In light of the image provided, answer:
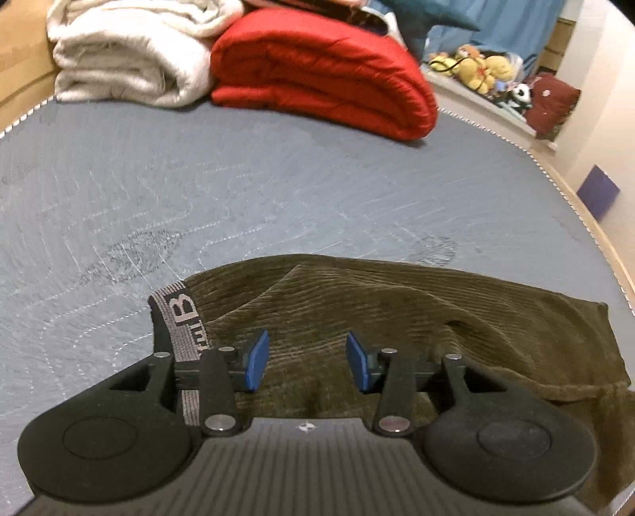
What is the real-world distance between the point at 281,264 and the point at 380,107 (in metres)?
0.53

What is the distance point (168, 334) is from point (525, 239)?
721mm

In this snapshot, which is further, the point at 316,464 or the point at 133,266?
the point at 133,266

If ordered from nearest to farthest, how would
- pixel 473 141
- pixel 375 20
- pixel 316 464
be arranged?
pixel 316 464 → pixel 375 20 → pixel 473 141

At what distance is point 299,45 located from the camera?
1.624 ft

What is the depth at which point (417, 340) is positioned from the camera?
29.7 centimetres

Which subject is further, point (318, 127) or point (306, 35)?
point (318, 127)

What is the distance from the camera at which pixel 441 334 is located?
29.7 centimetres

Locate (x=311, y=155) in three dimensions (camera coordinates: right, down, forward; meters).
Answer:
(0.008, -0.214, 0.546)

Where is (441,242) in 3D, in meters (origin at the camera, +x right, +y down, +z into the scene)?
(0.225, -0.039, 0.458)

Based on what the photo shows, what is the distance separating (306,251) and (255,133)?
0.33 meters

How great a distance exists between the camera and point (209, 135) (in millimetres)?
525

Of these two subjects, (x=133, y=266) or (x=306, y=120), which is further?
(x=306, y=120)

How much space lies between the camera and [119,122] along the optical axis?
0.51 metres

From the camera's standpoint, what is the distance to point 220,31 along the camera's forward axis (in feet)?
1.66

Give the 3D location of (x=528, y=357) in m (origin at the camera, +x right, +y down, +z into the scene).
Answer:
(0.322, 0.134, 0.324)

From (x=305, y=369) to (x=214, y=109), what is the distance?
63.5 centimetres

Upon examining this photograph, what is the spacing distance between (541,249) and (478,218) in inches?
8.25

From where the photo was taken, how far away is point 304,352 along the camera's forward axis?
0.27 meters

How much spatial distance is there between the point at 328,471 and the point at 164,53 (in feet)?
2.43

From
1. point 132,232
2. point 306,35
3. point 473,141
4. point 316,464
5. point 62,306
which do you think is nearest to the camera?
point 316,464

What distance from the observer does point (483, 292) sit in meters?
0.38

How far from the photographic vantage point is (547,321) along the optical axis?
37.7 cm
